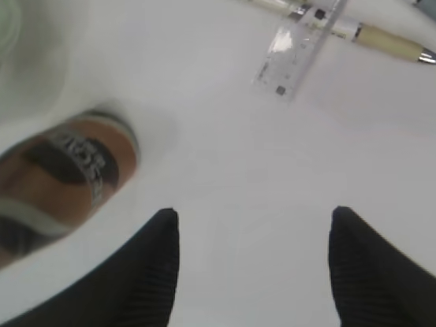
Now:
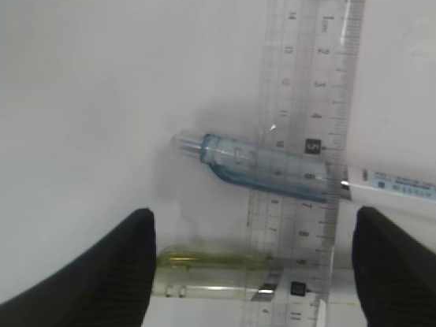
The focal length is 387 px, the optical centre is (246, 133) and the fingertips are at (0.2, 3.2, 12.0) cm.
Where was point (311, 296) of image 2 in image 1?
[325, 21]
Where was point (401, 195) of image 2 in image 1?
out of view
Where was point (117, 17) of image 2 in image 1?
out of view
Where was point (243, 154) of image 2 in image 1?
out of view
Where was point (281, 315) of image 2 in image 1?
[305, 27]
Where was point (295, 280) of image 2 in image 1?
[320, 8]
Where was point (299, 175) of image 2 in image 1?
out of view
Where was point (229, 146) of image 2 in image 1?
out of view
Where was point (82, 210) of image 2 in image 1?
out of view
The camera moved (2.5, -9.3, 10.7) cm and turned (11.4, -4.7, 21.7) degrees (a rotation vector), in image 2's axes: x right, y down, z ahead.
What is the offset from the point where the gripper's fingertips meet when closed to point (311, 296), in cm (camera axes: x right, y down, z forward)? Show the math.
Same point in image 1: (325, 21)
Lens distortion: small
With the camera's turn undone = (325, 21) rotated by (-11.4, 4.7, -21.7) degrees = (322, 72)
Shift in y = 72 - 296 = -224 px
Pixels from centre = 72 - 133 = -61 px
Depth = (focal length × move down - pixels from centre × move ahead) / shift = (387 × (-9.3) - (-61) × 10.7) / (-224) = (-3599.1 - (-652.7)) / (-224) = -2946.4 / (-224) = 13.2 cm
Right of the camera = (x - centre x) × depth / focal length = (311 - 246) × 13.2 / 387 = 2.2 cm
Down from the camera = (y - centre y) × depth / focal length = (296 - 133) × 13.2 / 387 = 5.6 cm
From the fingertips = (right, down, depth) - fingertips = (2.2, 5.6, 13.2) - (0.2, 3.2, 12.0) = (2.0, 2.4, 1.2) cm
Between the fingers? no
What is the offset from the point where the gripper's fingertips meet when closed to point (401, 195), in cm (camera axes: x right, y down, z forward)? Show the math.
Same point in image 1: out of view, so can't triangulate
Depth ≈ 12.4 cm
Right of the camera = (x - centre x) × depth / focal length = (401 - 246) × 12.4 / 387 = 5.0 cm
Down from the camera = (y - centre y) × depth / focal length = (195 - 133) × 12.4 / 387 = 2.0 cm
From the fingertips = (right, down, depth) - fingertips = (5.0, 2.0, 12.4) - (0.2, 3.2, 12.0) = (4.8, -1.2, 0.4) cm
Between the fingers? maybe
